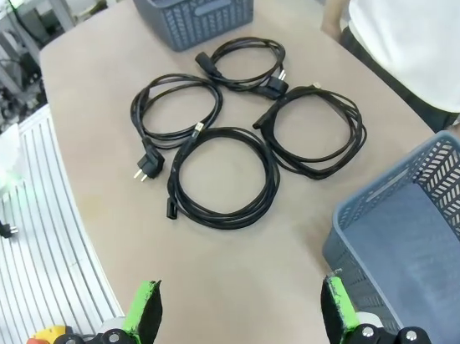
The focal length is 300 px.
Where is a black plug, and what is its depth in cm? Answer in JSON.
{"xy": [151, 162], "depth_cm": 44.8}
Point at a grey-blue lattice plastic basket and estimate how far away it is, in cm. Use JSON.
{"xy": [416, 244], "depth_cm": 39.3}
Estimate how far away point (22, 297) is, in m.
0.556
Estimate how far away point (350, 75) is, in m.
0.526
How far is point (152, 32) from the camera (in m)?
0.627
